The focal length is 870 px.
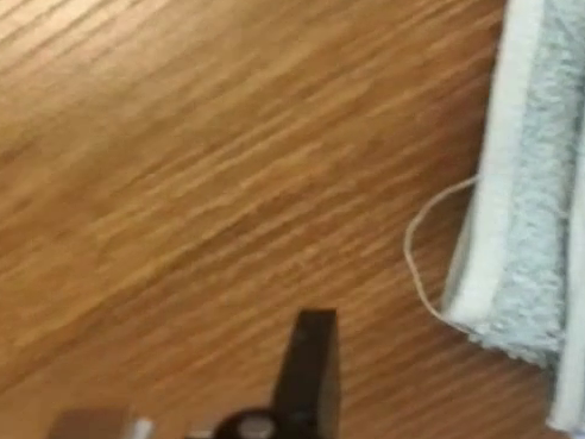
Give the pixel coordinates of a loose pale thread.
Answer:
(409, 246)

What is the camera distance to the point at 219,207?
0.201 metres

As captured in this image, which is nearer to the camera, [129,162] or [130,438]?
[130,438]

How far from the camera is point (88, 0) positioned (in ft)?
0.648

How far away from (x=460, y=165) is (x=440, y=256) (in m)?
0.021

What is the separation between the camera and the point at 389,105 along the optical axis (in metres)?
0.191

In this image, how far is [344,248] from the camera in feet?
0.651

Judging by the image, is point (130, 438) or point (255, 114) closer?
point (130, 438)

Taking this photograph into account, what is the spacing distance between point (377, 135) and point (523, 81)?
34mm

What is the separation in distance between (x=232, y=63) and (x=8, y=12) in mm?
49

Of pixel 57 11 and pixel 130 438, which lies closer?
pixel 130 438

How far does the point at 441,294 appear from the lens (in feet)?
0.647

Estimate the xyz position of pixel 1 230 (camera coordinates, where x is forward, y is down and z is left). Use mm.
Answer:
(210, 3, 64)

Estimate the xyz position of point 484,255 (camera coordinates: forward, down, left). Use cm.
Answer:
(18.5, 0.8, -4.2)

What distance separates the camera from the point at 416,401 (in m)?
0.203

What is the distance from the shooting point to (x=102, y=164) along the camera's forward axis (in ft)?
0.668

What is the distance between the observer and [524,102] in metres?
0.181

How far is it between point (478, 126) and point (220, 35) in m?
0.059
